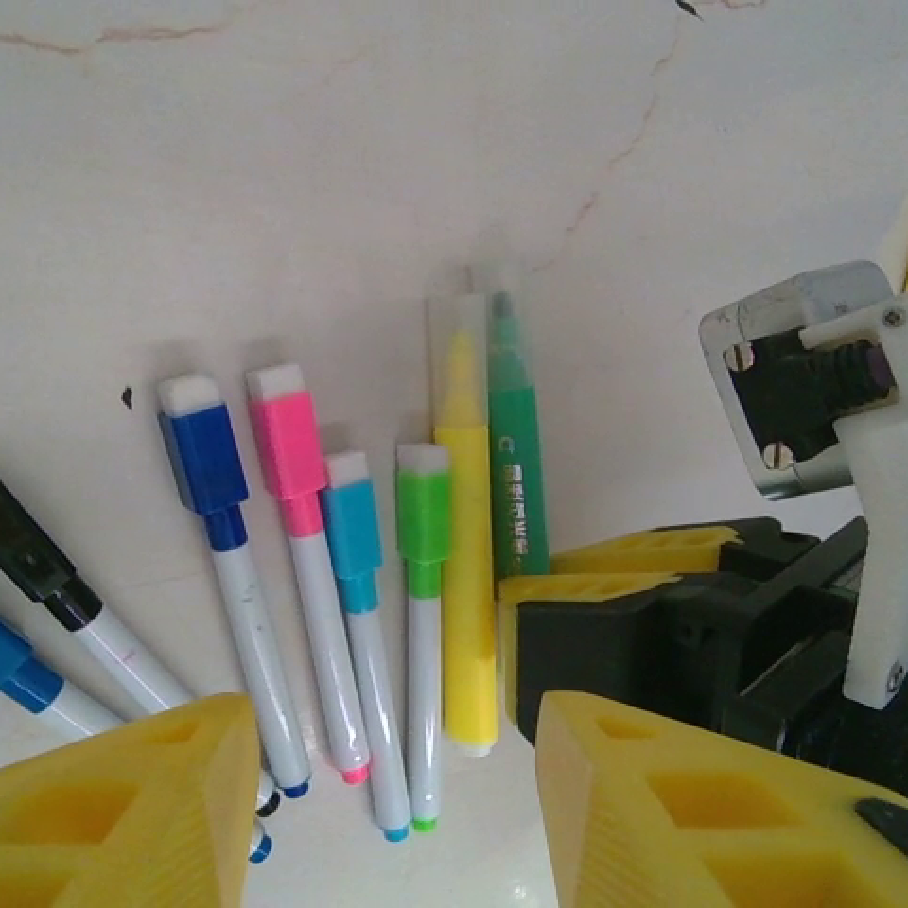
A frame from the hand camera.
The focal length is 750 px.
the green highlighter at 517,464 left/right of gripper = right
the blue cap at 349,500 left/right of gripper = left
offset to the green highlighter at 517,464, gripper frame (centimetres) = 3.5 right; 2.3 down; 12.0 forward
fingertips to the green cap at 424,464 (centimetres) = 10.9
